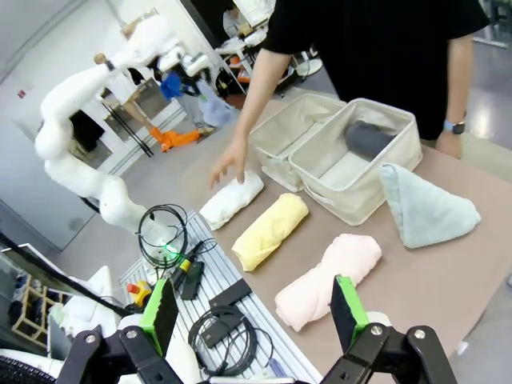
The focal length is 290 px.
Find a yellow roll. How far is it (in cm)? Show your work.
Pixel: (276, 223)
Edge pixels: (240, 260), (301, 198)
Span in the image = √((301 − 240)² + (260 − 198)²) = 87 px
Real span ≈ 21.4 cm
Distance from the camera = focal length × real span ÷ span in the image = 290 × 21.4 ÷ 87 = 71.3 cm
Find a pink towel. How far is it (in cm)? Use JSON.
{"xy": [353, 255], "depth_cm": 54.6}
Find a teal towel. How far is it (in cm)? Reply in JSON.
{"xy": [430, 215], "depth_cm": 48.2}
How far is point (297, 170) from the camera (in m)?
0.717
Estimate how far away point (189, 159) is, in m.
3.416
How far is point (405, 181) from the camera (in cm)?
46.1
